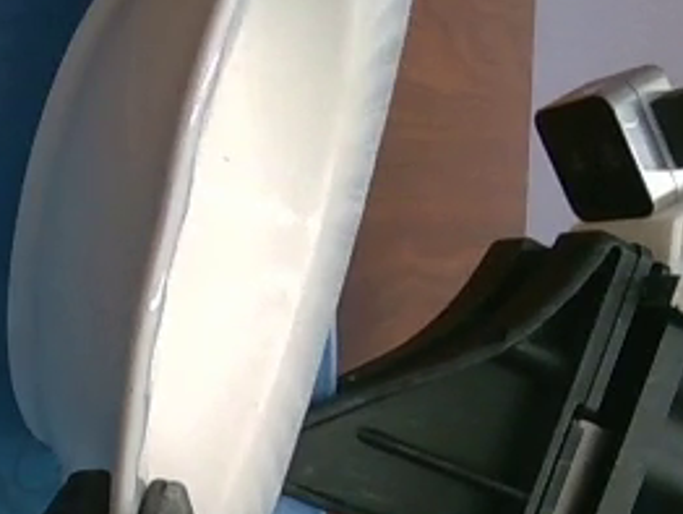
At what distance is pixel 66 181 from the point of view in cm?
14.3

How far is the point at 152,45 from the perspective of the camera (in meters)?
0.136

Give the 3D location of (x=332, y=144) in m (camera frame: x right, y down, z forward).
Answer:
(-0.003, -0.027, 0.253)

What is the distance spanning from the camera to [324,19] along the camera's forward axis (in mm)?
229

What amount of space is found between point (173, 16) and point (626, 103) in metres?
0.215

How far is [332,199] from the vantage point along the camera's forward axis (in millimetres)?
259

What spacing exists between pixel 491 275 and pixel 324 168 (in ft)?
0.309

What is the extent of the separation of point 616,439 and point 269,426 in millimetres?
104

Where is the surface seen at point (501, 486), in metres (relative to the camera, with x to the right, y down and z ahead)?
(0.043, 0.064, 0.286)

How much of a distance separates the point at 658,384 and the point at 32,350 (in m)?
0.196

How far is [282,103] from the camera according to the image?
234mm

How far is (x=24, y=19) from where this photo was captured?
18.5 cm

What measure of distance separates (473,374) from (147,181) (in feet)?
0.593

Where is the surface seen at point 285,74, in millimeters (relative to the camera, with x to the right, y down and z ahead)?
(-13, -40, 231)

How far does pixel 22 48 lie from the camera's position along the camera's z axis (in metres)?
0.187

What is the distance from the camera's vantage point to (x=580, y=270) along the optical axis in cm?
29.7

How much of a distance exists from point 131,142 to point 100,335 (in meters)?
0.025

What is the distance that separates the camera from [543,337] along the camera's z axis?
29.4 cm
